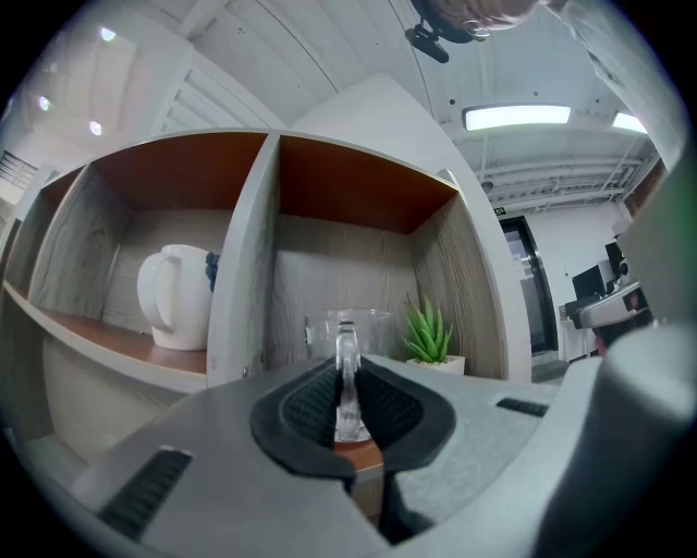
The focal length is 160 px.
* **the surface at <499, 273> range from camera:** 0.253 m
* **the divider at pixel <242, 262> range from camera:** 0.095 m
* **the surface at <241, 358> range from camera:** 0.093 m
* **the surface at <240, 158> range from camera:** 0.147 m
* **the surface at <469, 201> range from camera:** 0.313 m
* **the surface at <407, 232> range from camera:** 0.309 m
